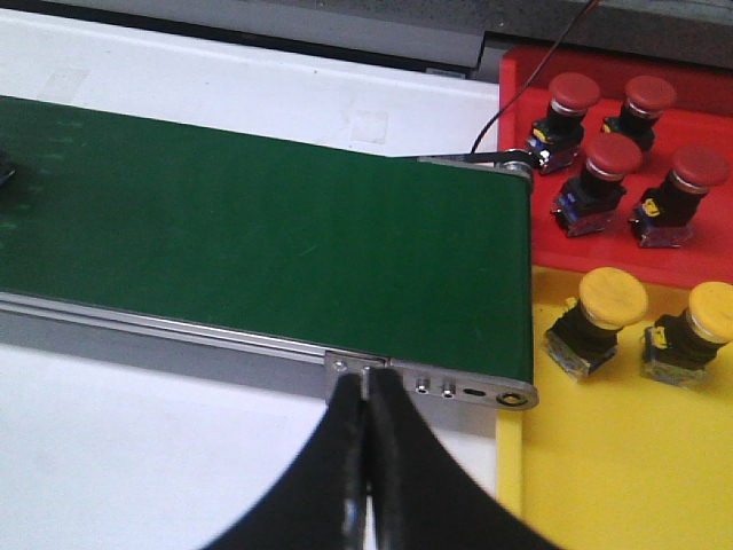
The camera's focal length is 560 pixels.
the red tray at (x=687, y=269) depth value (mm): 420
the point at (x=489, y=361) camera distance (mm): 295
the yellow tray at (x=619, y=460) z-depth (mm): 335
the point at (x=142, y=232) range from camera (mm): 336
